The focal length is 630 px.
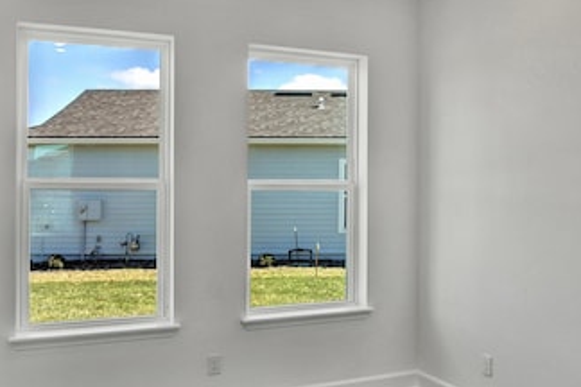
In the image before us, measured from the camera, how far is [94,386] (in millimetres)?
3423

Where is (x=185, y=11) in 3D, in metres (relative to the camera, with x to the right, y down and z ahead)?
(-0.59, -1.03, 3.62)

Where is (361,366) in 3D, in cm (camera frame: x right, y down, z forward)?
(46, 113, 411)

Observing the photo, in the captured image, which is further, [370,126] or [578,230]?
[370,126]

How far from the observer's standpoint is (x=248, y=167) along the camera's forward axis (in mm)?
3860

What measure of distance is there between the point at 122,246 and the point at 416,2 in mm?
2513

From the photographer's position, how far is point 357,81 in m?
4.22

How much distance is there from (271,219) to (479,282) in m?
1.31

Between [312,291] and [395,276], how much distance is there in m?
0.58

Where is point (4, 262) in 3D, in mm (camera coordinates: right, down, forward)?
(-1467, 355, 3273)

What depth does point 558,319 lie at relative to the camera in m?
3.21

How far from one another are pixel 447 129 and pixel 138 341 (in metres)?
2.27

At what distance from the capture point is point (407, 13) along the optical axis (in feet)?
14.0

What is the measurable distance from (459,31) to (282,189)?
4.84 ft

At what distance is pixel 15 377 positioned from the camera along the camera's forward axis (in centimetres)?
328

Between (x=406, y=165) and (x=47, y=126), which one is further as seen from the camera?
(x=406, y=165)

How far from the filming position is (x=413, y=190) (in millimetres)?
4295

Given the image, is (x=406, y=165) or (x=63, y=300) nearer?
(x=63, y=300)

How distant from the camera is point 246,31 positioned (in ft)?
12.4

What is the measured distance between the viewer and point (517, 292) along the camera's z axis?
3.48 meters

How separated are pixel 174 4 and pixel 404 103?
163cm
